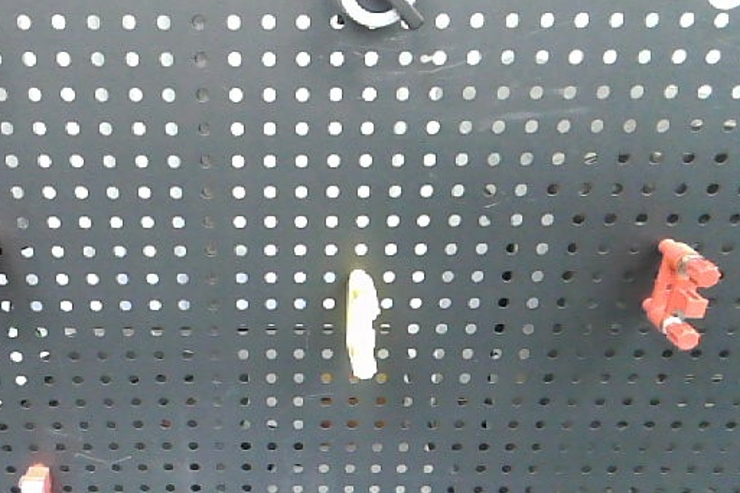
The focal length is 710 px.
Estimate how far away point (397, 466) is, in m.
0.431
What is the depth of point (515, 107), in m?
0.342
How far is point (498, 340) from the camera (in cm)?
39.7
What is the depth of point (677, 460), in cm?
43.1
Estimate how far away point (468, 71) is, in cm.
33.5
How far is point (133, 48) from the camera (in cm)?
32.9
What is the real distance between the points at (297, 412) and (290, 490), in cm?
5.6
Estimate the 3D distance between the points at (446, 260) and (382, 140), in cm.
7.2
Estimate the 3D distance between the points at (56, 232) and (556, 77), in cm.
25.7
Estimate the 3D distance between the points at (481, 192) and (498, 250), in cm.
3.3
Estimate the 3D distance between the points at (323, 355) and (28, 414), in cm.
17.7
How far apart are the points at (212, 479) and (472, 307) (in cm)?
18.6
